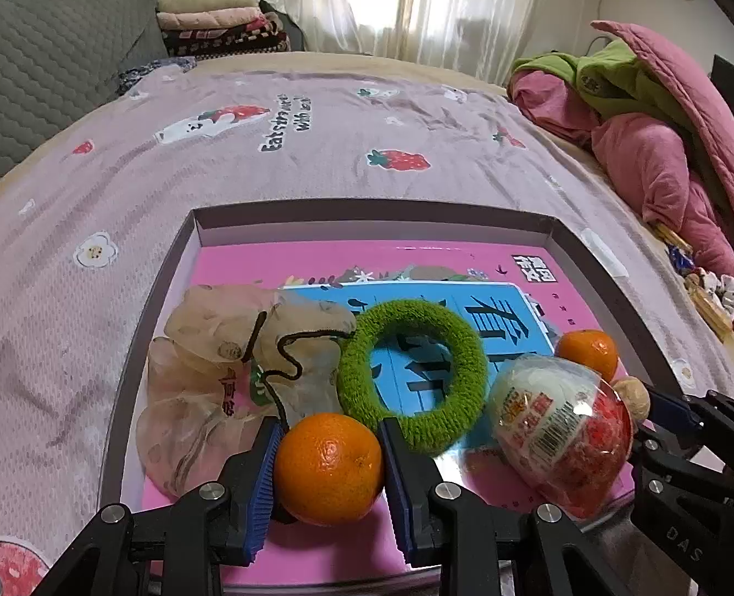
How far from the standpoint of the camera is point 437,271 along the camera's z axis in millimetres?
232

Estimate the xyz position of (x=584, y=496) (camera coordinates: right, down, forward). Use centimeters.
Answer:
(9.1, 7.5, 9.9)

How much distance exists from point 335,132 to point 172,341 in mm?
371

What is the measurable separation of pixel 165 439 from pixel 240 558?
7.4 centimetres

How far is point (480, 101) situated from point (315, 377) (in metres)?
0.815

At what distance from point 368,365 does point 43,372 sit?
193mm

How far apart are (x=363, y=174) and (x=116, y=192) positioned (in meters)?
0.252

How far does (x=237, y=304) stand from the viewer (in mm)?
125

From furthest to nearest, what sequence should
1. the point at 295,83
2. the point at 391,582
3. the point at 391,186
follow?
the point at 295,83
the point at 391,186
the point at 391,582

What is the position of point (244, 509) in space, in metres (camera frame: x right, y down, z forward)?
(-0.027, 0.048, 0.062)

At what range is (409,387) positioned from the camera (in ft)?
0.526

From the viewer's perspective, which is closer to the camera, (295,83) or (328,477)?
(328,477)

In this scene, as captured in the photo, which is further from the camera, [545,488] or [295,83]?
[295,83]

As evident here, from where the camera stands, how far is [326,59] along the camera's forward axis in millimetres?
1042

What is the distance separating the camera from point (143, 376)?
127mm

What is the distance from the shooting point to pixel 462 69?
2.305 meters

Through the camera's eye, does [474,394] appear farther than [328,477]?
Yes

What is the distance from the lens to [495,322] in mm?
203

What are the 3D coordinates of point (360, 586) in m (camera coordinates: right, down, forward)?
(0.001, 0.098, 0.085)

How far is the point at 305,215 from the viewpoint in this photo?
23.7 cm

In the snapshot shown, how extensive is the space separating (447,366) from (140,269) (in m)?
0.209

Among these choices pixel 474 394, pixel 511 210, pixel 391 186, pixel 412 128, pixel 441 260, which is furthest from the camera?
pixel 412 128

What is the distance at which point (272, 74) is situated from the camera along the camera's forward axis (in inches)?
26.20
